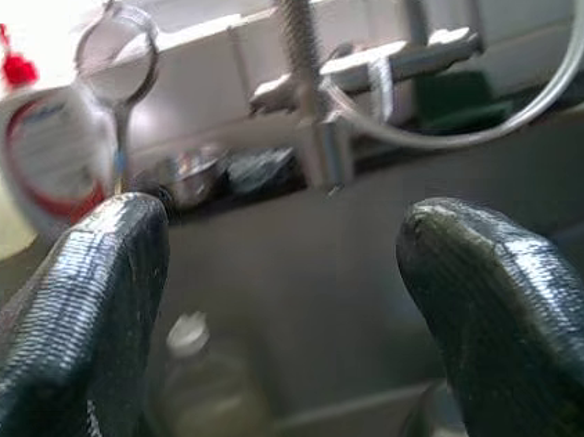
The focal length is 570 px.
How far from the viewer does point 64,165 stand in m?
0.44

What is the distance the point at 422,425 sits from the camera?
0.47m

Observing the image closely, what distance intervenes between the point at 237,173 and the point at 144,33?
142 millimetres

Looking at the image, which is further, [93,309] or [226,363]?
[226,363]

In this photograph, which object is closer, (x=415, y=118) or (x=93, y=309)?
(x=93, y=309)

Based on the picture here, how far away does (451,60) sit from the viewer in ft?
1.45

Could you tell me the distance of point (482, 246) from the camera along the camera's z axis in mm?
76

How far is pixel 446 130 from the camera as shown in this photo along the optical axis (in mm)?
443

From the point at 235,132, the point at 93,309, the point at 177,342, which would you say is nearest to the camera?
the point at 93,309

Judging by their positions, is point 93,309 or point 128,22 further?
point 128,22

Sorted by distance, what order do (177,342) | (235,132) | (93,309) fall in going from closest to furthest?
(93,309)
(177,342)
(235,132)

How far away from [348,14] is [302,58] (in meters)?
0.20

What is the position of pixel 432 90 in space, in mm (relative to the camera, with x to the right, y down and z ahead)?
(119, -109, 479)

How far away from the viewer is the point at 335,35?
1.486 ft

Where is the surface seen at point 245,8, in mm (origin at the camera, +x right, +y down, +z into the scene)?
(-44, -198, 513)

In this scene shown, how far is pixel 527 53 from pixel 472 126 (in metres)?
0.10

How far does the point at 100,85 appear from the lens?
460mm

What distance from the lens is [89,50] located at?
460mm

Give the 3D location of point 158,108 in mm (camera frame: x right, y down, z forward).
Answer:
(-118, -97, 480)

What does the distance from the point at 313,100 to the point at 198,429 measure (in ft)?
1.00

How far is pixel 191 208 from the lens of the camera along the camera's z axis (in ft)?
1.51
